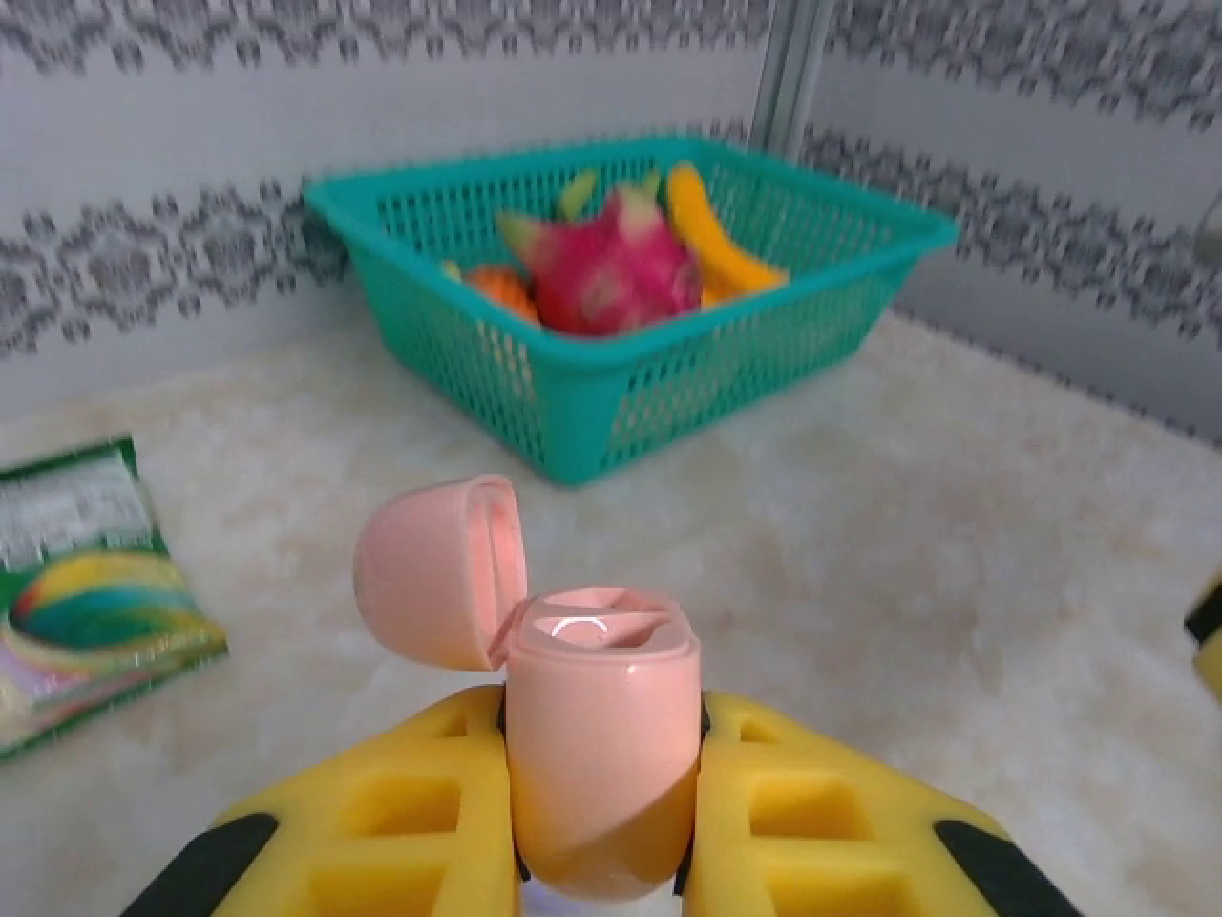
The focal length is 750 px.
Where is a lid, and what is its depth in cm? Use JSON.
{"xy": [440, 568], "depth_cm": 7.6}
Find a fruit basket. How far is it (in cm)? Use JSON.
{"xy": [583, 405], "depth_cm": 34.3}
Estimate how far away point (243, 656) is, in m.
0.297
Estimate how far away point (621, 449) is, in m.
0.394
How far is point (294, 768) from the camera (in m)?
0.261
